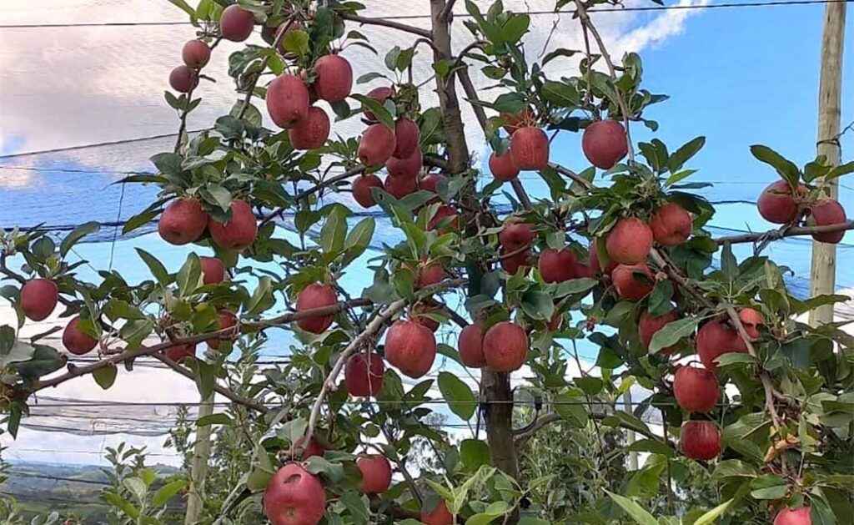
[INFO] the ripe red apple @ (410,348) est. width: 0.07 m.
